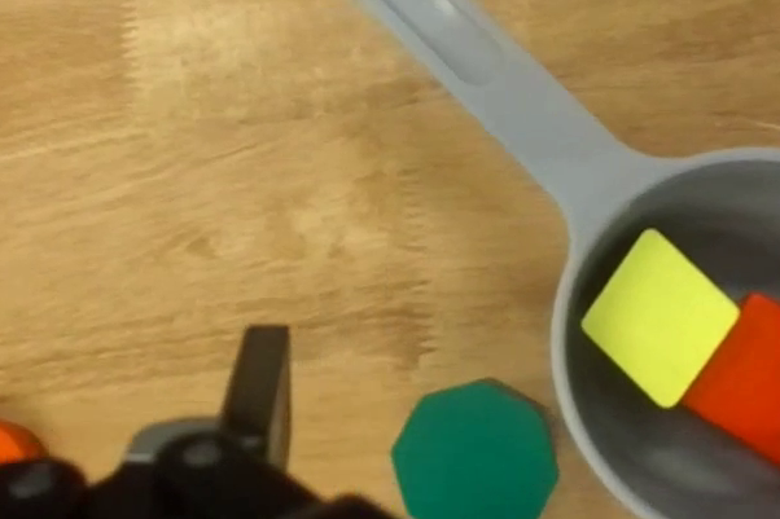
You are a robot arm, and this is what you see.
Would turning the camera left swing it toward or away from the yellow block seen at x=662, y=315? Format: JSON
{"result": "away from"}
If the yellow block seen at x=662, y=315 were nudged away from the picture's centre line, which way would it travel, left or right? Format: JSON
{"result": "right"}
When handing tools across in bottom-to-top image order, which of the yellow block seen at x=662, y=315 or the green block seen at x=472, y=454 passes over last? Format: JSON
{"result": "the yellow block"}
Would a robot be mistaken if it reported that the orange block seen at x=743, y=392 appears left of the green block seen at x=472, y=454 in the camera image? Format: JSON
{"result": "yes"}
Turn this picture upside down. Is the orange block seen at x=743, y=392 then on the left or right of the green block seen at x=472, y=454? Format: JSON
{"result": "left"}
